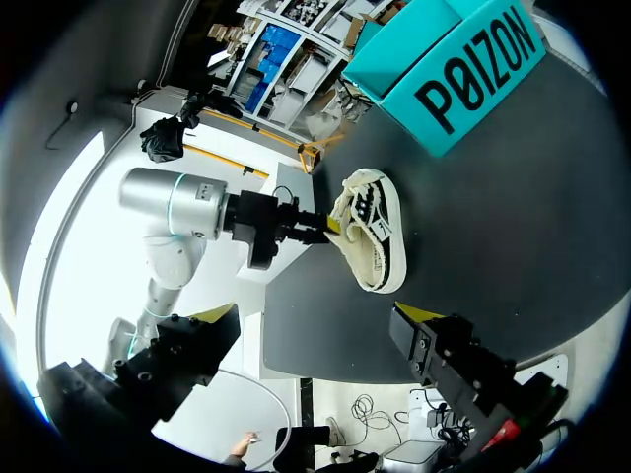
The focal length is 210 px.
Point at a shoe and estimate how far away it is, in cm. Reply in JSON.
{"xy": [367, 211], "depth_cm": 32.9}
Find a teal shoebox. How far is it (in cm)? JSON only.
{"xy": [415, 74], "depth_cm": 18.6}
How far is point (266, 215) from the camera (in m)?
0.295
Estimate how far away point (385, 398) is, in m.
0.907
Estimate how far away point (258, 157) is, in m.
2.187
